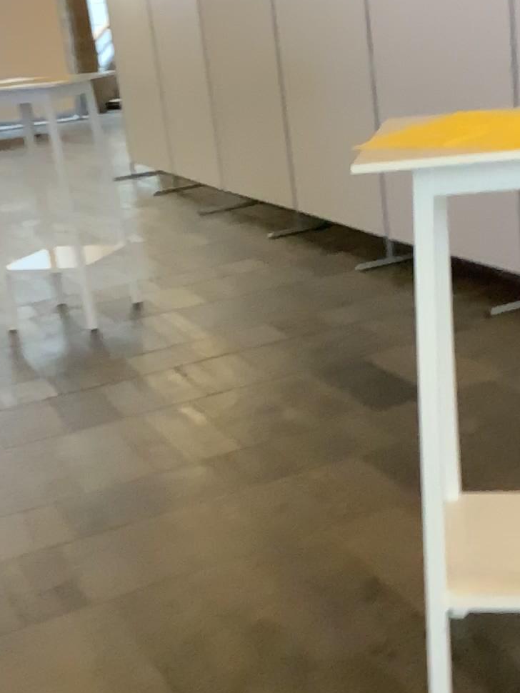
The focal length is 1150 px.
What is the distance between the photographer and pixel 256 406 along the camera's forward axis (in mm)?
4283

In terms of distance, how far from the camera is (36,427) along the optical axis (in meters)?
4.35

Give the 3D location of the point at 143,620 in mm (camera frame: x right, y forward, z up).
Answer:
(-290, 2892, -684)

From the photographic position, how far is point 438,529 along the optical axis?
222cm

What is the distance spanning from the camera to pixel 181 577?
10.1ft

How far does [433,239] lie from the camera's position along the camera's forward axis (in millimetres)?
2417

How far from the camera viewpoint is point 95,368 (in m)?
4.92

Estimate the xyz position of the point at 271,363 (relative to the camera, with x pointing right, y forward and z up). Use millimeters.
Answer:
(51, 4724, -68)

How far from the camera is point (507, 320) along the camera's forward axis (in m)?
4.89

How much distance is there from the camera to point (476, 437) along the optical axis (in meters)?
3.74

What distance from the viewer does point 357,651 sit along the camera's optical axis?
263 centimetres
